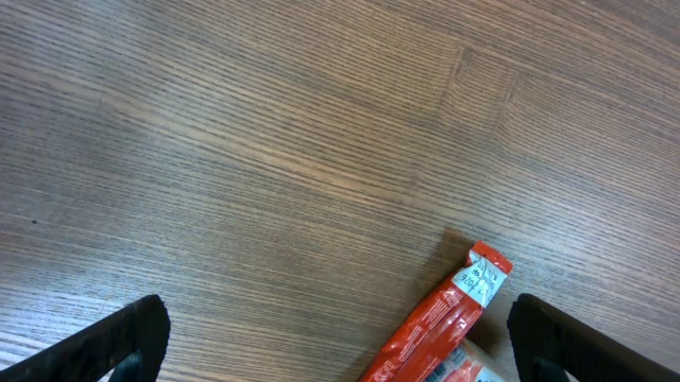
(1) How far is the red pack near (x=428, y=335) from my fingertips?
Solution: approximately 12.4 cm
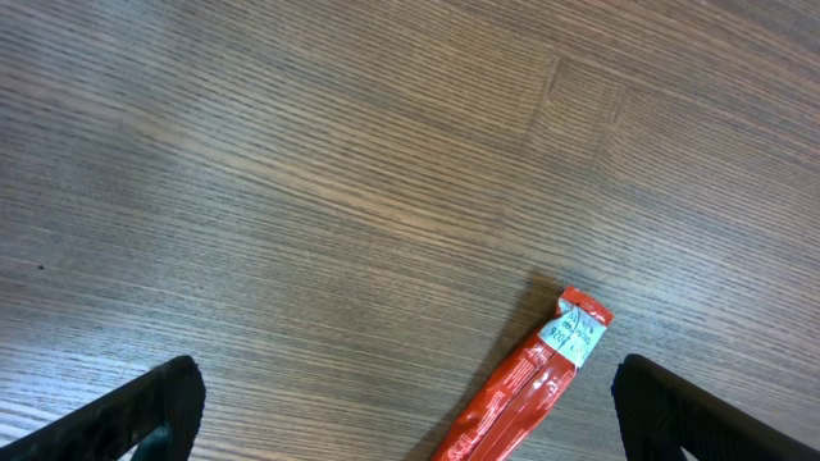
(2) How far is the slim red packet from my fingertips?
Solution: approximately 12.3 cm
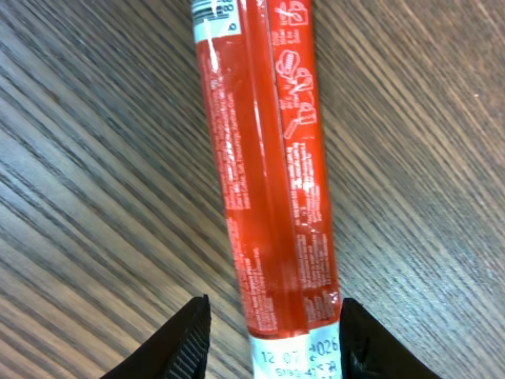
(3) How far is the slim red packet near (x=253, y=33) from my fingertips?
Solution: approximately 7.2 cm
